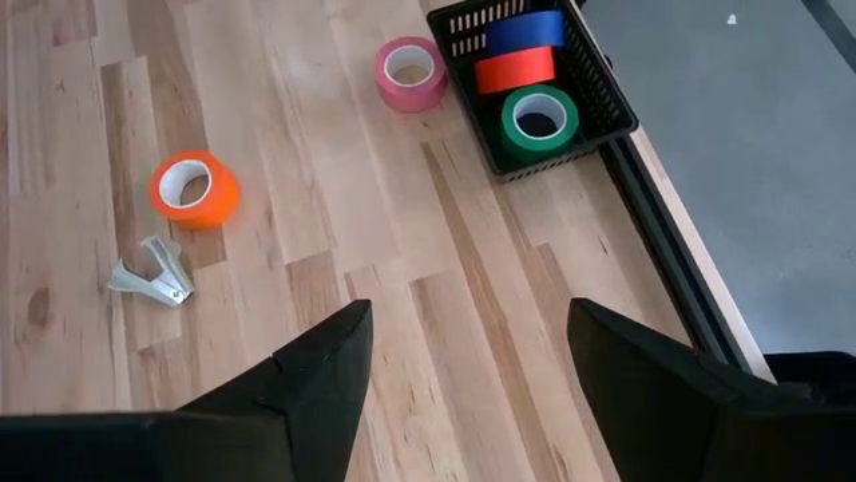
Query: Grasp planning: width of the orange roll at (x=201, y=214) in mm? Reply in plain English.
Result: The physical width of the orange roll at (x=201, y=214) comes out to 66mm.
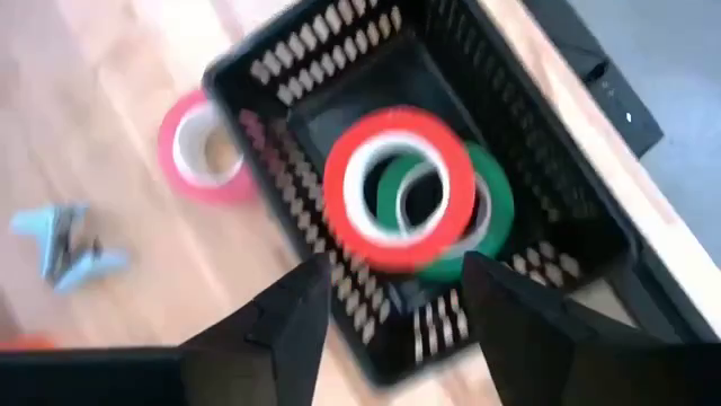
Query: Grasp planning: width of the red tape roll at (x=397, y=130) in mm? Reply in plain English.
Result: The physical width of the red tape roll at (x=397, y=130) comes out to 63mm.
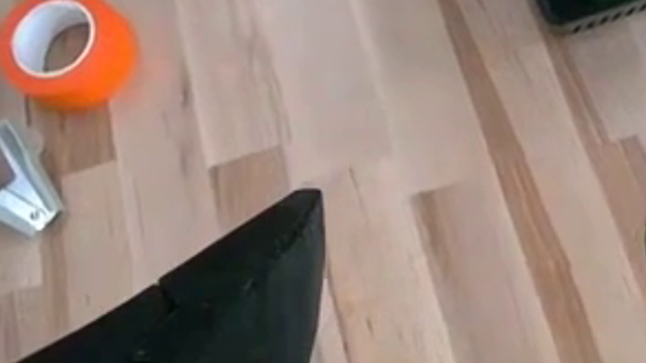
Query: Grasp planning: width of the orange tape roll at (x=58, y=7) in mm? Reply in plain English.
Result: The physical width of the orange tape roll at (x=58, y=7) comes out to 65mm.
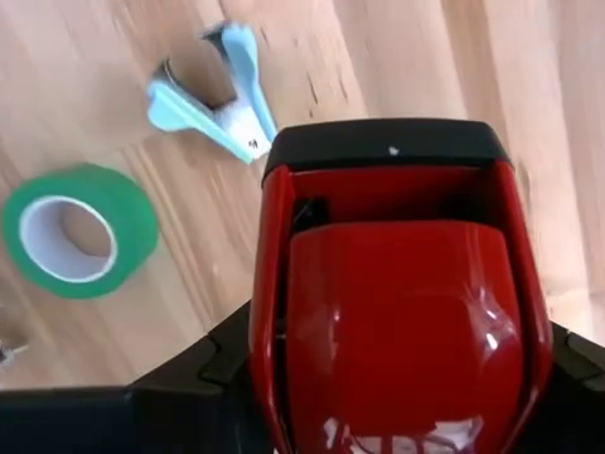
Query: Grasp planning: width of the green tape roll at (x=77, y=275) in mm? Reply in plain English.
Result: The physical width of the green tape roll at (x=77, y=275) comes out to 71mm.
